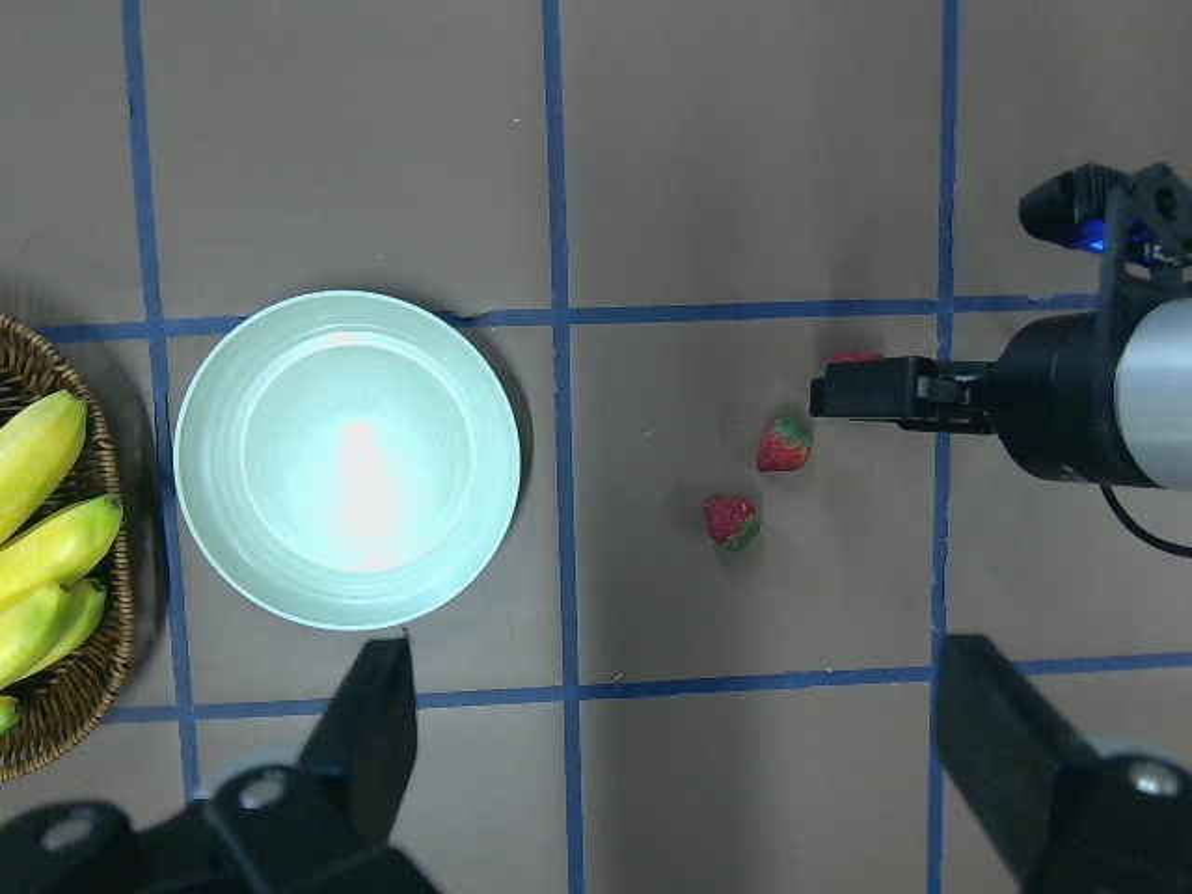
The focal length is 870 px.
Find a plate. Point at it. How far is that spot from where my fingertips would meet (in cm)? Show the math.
Where the fingertips would meet: pixel (673, 655), depth ~ 15.9 cm
Plate: pixel (349, 457), depth ~ 51.8 cm
Forward = object depth - fingertip depth = 51.8 - 15.9 = 35.9 cm
Right of the fingertips ~ -16.7 cm
Down from the fingertips ~ -3.1 cm
Straight-line distance = sqrt(forward**2 + right**2 + down**2) = sqrt(35.9**2 + (-16.7)**2 + (-3.1)**2) = 39.7 cm
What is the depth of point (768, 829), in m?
0.569
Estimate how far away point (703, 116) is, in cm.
51.7
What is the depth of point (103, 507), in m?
0.459
